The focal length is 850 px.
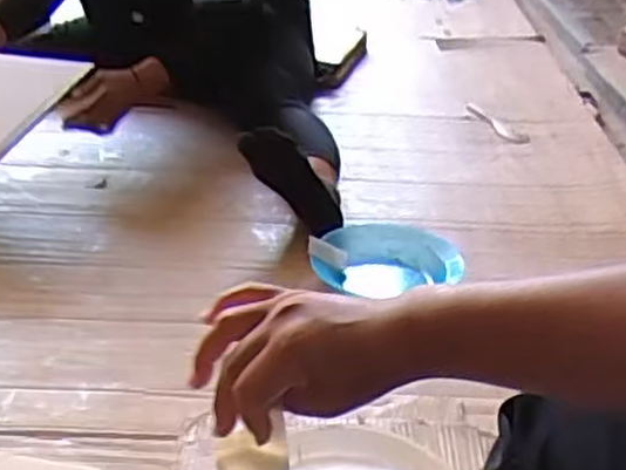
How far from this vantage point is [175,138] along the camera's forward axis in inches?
62.04

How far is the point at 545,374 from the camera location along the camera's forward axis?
1.507ft

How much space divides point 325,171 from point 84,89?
40.3 centimetres

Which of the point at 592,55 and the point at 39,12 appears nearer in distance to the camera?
the point at 39,12

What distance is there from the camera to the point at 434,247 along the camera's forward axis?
122.5cm

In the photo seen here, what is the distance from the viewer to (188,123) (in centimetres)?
166.5

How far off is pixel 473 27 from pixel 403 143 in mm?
821

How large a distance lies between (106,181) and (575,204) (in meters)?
0.778

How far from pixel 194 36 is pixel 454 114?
53.9 centimetres

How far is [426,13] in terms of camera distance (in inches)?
94.07

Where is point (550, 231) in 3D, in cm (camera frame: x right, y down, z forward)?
(37.8, -0.6, 134.5)

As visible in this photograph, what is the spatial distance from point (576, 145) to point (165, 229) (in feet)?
2.549

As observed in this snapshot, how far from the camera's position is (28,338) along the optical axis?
107.1cm

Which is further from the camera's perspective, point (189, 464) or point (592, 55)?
point (592, 55)

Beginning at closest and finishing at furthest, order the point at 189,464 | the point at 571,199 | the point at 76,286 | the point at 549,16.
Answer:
the point at 189,464
the point at 76,286
the point at 571,199
the point at 549,16

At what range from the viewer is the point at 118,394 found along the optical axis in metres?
0.987

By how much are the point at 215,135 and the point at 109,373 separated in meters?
0.740

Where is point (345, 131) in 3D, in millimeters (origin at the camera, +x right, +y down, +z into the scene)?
(62, -192, 1622)

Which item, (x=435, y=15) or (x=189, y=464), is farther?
(x=435, y=15)

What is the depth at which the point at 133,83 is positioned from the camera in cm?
144.9

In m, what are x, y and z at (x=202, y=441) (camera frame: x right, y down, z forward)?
(-0.106, 0.199, 0.816)

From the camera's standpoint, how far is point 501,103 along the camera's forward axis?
5.847 ft

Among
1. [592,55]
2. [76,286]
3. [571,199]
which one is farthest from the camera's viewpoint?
[592,55]
